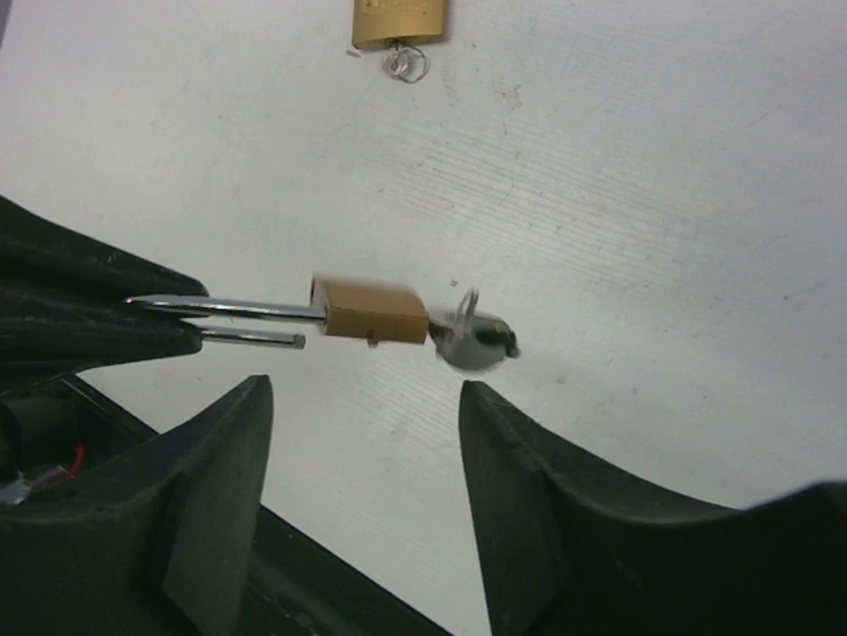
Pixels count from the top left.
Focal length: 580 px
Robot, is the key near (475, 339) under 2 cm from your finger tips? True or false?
False.
